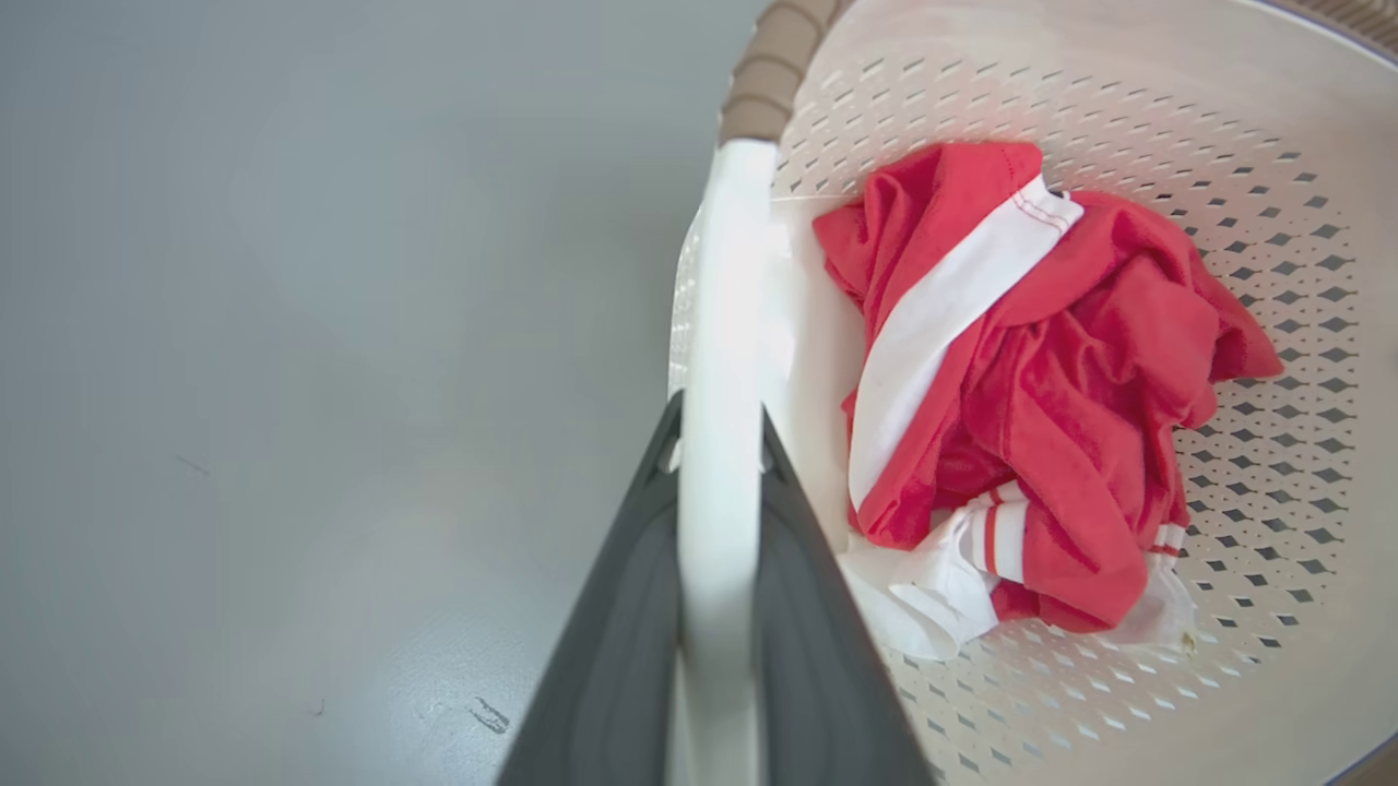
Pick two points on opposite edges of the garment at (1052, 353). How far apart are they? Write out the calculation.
Real span ~ 17.5 cm
Endpoints: (1036, 147), (1074, 630)
Span in pixels = sqrt((1074 - 1036)**2 + (630 - 147)**2) = 484 px
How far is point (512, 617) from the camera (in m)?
0.220
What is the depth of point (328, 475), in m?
0.210
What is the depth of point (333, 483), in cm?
21.0
